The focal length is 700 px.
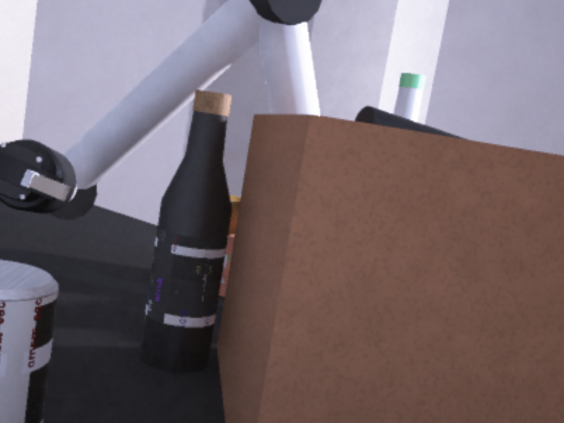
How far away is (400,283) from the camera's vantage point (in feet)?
1.158

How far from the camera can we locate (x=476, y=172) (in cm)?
35.0

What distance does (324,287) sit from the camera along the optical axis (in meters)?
0.348

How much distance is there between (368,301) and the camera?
0.352 m

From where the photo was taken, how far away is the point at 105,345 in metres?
0.608

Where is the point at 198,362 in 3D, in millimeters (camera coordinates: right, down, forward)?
(-70, 127, 582)

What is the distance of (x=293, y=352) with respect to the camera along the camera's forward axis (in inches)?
13.81

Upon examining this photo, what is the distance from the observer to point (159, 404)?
505 mm

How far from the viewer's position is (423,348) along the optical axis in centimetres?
35.9

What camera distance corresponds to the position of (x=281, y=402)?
0.354 meters
